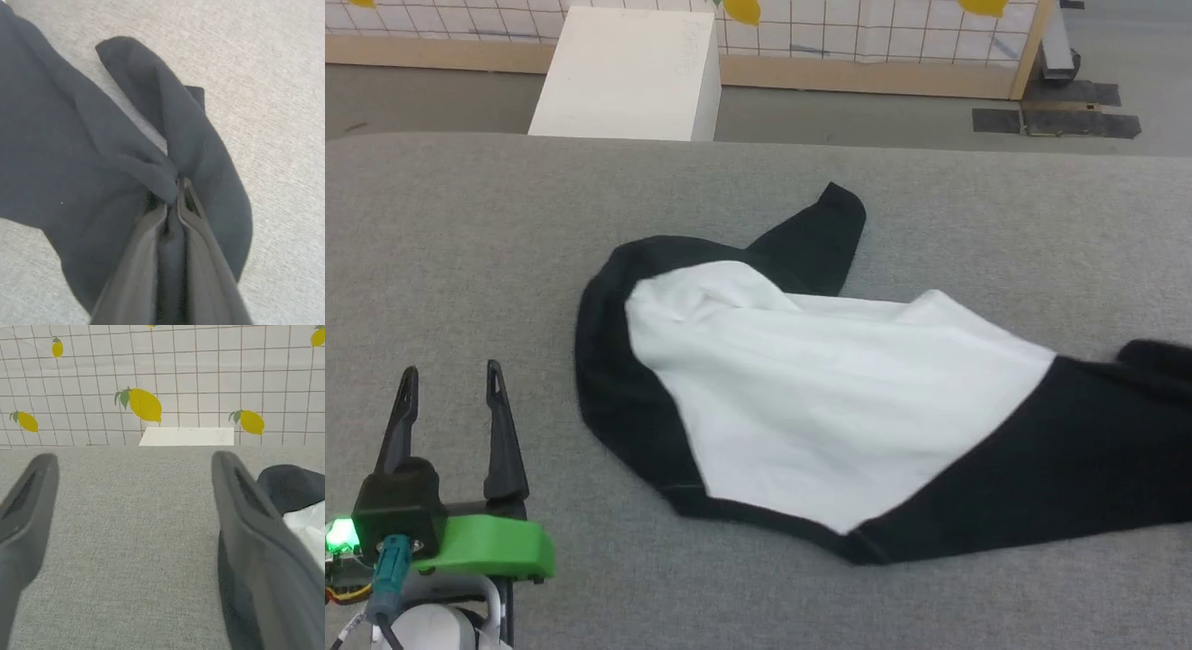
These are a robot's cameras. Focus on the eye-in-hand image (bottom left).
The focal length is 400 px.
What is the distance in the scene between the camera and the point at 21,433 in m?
1.109

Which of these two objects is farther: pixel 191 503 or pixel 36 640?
pixel 191 503

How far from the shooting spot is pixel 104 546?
1.074 ft

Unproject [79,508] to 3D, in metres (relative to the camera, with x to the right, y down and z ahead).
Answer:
(-0.080, 0.019, 0.378)

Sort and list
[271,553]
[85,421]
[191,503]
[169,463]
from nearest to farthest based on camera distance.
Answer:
[271,553], [191,503], [169,463], [85,421]

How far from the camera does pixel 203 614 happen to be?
0.268 meters

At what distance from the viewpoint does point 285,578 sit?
0.264 feet

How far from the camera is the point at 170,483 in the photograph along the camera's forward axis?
401 mm

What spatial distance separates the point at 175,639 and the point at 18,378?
3.058 feet

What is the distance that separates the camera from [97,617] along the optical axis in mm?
271

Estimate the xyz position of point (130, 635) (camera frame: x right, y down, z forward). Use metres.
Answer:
(-0.021, 0.092, 0.259)

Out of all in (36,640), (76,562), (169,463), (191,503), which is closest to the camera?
(36,640)

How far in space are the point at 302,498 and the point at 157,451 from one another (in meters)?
0.195

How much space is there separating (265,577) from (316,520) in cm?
22.1

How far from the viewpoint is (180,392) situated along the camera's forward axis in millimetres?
965

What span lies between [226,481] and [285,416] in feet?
3.001

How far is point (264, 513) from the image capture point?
0.317 ft

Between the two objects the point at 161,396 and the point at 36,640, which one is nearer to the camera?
the point at 36,640

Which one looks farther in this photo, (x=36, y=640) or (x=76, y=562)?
(x=76, y=562)

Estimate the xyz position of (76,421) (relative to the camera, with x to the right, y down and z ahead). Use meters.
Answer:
(-0.239, -0.183, 1.057)

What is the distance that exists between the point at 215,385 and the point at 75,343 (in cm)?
35.9

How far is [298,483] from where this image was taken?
320mm

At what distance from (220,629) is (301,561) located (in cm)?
19.1
